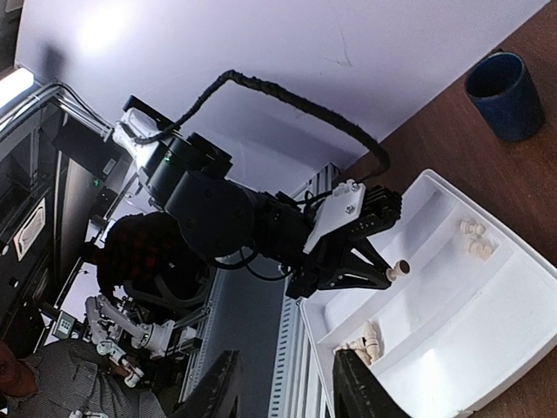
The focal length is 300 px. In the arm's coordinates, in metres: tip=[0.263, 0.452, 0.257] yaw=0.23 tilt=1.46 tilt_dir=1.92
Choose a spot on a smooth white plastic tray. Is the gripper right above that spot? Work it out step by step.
Smooth white plastic tray: at (465, 324)
Going straight down, the gripper lands at: (488, 409)
Offset right in the picture ≈ 0.011 m, ignoring height (the point only appears left of the landing spot because of the viewpoint)
Offset up in the picture ≈ 0.093 m
Picture right, in the arm's axes = (cos(yaw), sin(yaw)) = (cos(0.23), sin(0.23)) = (0.974, 0.228)
Picture up, in the arm's axes = (-sin(yaw), cos(yaw)) = (-0.228, 0.974)
Move = offset right * picture right + offset up * picture up = 0.011 * (0.974, 0.228) + 0.093 * (-0.228, 0.974) = (-0.010, 0.093) m
Target = tip + move = (0.263, 0.452) + (-0.010, 0.093) = (0.253, 0.545) m
Distance to move = sqrt((-0.010)^2 + 0.093^2) = 0.094 m
Lined up (within 0.02 m)? 0.094 >= 0.02, so no
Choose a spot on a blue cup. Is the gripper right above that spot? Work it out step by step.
Blue cup: at (506, 117)
Going straight down, the gripper lands at: (488, 409)
Offset right in the picture ≈ 0.196 m
Offset up in the picture ≈ 0.232 m
Picture right, in the arm's axes = (cos(yaw), sin(yaw)) = (cos(0.23), sin(0.23)) = (0.974, 0.228)
Picture up, in the arm's axes = (-sin(yaw), cos(yaw)) = (-0.228, 0.974)
Move = offset right * picture right + offset up * picture up = 0.196 * (0.974, 0.228) + 0.232 * (-0.228, 0.974) = (0.138, 0.271) m
Target = tip + move = (0.263, 0.452) + (0.138, 0.271) = (0.401, 0.723) m
Distance to move = sqrt(0.138^2 + 0.271^2) = 0.304 m
Lined up (within 0.02 m)? 0.304 >= 0.02, so no
